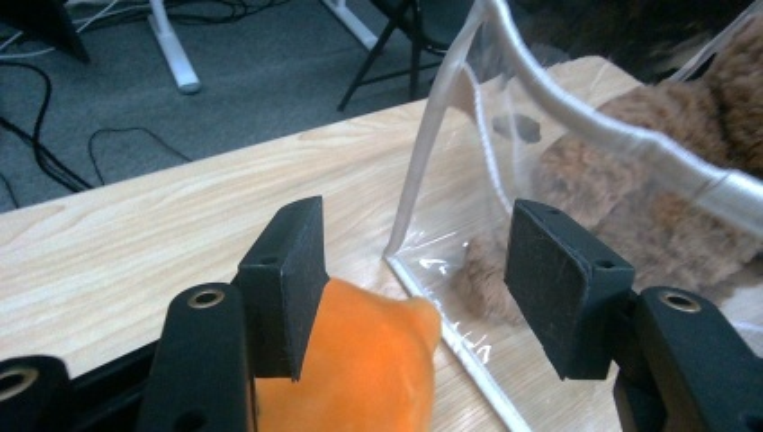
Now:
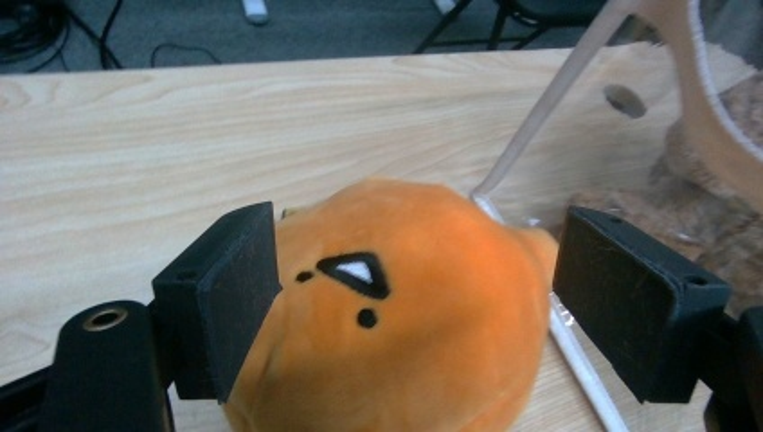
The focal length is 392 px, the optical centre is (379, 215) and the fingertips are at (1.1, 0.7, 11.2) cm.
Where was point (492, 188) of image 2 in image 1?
[400, 244]
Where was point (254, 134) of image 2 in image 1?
[171, 241]
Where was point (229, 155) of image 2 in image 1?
[149, 268]
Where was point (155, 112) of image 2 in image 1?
[71, 241]
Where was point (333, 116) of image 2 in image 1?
[247, 205]
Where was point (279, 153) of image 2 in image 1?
[198, 255]
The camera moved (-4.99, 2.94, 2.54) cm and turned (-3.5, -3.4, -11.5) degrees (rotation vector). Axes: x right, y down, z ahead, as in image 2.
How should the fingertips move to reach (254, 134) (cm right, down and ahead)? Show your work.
In image 1: (171, 241)
Lens distortion: small
With the camera's turn undone = (171, 241) rotated by (3.5, 3.4, 11.5) degrees = (201, 178)
Shift in x = 201 - 254 = -53 px
Pixels from centre = 201 - 379 = -178 px
Depth = (focal length * move right - pixels from centre * move ahead) / shift = (392 * (-4.99) - (-178) * 2.54) / (-53) = (-1956.08 - (-452.12)) / (-53) = -1503.96 / (-53) = 28.4 cm
Right of the camera = (x - centre x) * depth / focal length = (254 - 379) * 28.4 / 392 = -9.1 cm
Down from the camera = (y - centre y) * depth / focal length = (134 - 215) * 28.4 / 392 = -5.9 cm
From the fingertips = (right, down, depth) - fingertips = (-9.1, -5.9, 28.4) - (1.1, 0.7, 11.2) = (-10.2, -6.6, 17.2) cm
Between the fingers? no
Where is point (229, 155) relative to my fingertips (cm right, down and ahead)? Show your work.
In image 1: (149, 268)
Lens distortion: small
With the camera's turn undone = (149, 268) rotated by (3.5, 3.4, 11.5) degrees = (176, 200)
Shift in x = 176 - 229 = -53 px
Pixels from centre = 176 - 379 = -203 px
Depth = (focal length * move right - pixels from centre * move ahead) / shift = (392 * (-4.99) - (-203) * 2.54) / (-53) = (-1956.08 - (-515.62)) / (-53) = -1440.46 / (-53) = 27.2 cm
Right of the camera = (x - centre x) * depth / focal length = (229 - 379) * 27.2 / 392 = -10.4 cm
Down from the camera = (y - centre y) * depth / focal length = (155 - 215) * 27.2 / 392 = -4.2 cm
From the fingertips = (right, down, depth) - fingertips = (-10.4, -4.2, 27.2) - (1.1, 0.7, 11.2) = (-11.5, -4.9, 16.0) cm
Between the fingers? no
